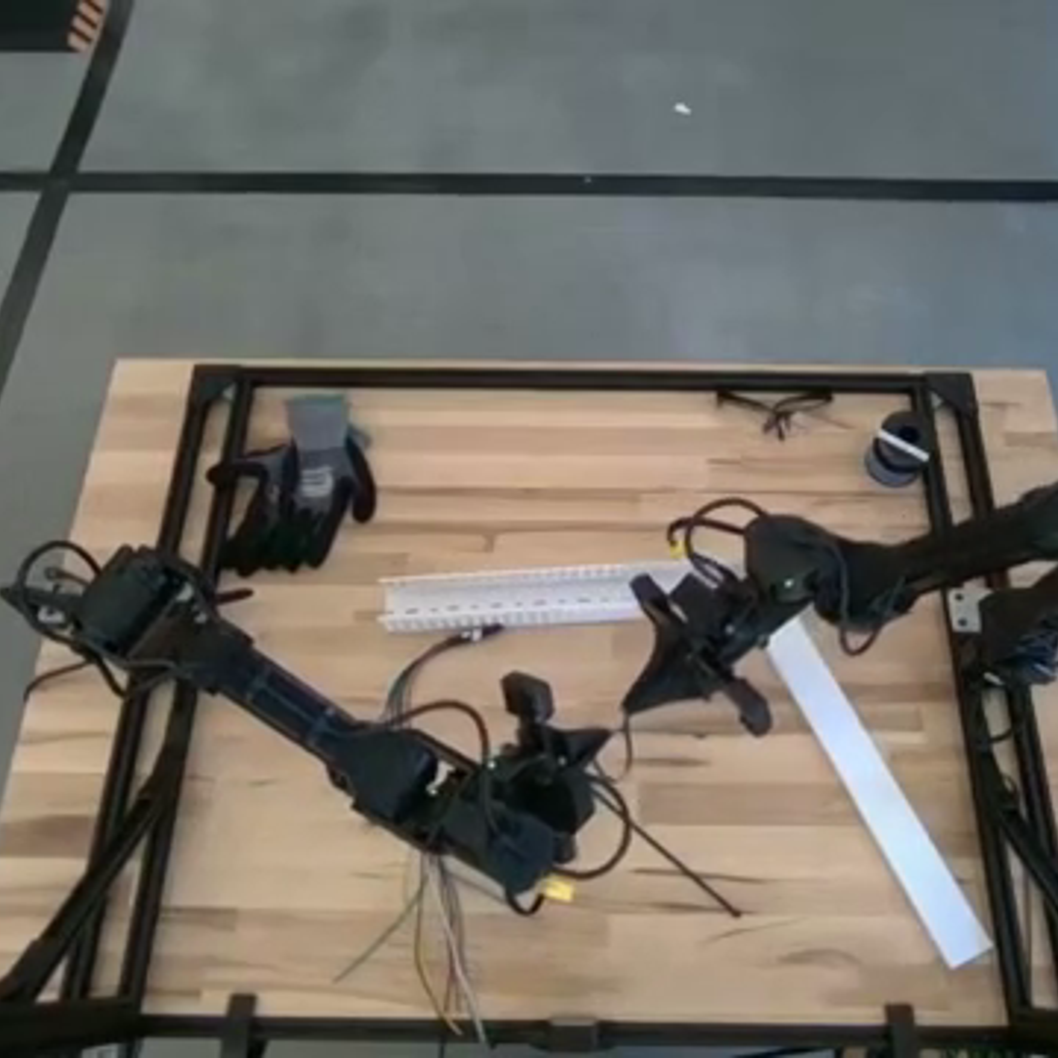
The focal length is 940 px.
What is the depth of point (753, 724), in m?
0.792
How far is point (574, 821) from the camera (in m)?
0.794
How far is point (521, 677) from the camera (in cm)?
85.0
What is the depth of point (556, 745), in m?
0.862
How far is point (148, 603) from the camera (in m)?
0.688
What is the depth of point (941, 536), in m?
0.779
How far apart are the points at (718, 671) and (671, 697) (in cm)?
5.5
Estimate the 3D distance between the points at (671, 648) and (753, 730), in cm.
10.3
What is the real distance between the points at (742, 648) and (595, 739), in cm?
17.2
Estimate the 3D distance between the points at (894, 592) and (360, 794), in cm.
47.7
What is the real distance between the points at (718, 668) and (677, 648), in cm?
5.1
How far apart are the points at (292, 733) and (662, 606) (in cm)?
35.8
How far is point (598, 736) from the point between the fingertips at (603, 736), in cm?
1.9
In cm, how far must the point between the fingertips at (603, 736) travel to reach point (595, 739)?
2.3
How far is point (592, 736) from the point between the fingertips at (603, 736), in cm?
2.3
